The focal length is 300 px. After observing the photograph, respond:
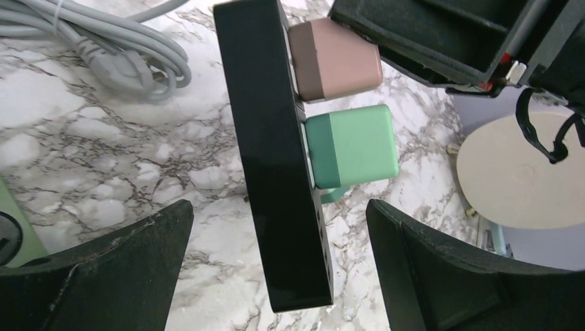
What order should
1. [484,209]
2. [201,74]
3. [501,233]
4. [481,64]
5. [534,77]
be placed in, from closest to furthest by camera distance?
[481,64] → [534,77] → [201,74] → [484,209] → [501,233]

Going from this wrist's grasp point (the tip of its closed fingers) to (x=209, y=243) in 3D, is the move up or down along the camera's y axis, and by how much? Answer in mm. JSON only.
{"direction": "down", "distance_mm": 51}

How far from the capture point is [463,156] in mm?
643

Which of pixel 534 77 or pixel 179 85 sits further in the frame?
pixel 179 85

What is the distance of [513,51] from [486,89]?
0.066ft

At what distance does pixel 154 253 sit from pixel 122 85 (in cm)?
19.3

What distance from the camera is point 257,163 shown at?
146 mm

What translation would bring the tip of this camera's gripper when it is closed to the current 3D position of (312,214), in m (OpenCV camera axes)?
(0.016, 0.003, -0.004)

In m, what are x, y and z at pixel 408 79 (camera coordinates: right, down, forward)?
(0.237, -0.187, 0.623)

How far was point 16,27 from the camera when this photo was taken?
0.217 metres

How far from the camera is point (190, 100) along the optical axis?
296mm

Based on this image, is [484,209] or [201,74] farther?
[484,209]

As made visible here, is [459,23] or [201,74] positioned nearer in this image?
[459,23]

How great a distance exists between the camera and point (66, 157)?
0.221 m

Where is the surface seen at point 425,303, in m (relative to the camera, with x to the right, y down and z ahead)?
(0.038, 0.039, 0.087)

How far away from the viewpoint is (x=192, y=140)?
0.947 feet

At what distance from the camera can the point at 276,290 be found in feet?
0.488

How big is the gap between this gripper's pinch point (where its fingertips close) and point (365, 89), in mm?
76

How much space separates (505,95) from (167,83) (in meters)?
0.783

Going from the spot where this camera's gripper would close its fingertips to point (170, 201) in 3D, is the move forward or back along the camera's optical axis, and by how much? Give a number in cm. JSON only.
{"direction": "forward", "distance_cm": 11.5}

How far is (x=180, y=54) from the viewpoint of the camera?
0.258 meters

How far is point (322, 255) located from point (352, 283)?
0.278 metres

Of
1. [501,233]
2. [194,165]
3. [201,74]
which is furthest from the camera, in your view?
[501,233]

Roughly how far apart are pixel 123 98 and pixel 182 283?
16.8 cm

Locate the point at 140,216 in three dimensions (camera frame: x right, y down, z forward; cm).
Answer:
(-12.8, 3.9, 24.6)

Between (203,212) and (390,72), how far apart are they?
0.461m

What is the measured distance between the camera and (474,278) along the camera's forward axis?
2.52 inches
